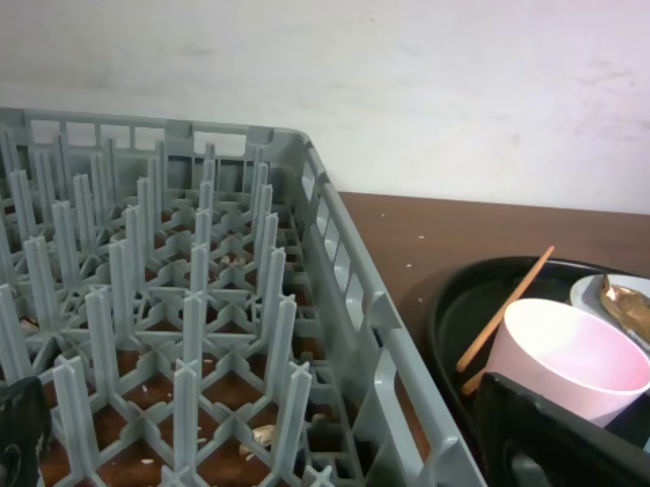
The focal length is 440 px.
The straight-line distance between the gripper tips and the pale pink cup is 27.1 centimetres.
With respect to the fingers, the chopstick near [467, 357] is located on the right.
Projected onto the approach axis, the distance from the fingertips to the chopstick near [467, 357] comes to 20.3 centimetres.
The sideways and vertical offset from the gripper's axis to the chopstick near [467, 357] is 16.1 centimetres right and 16.2 centimetres down.
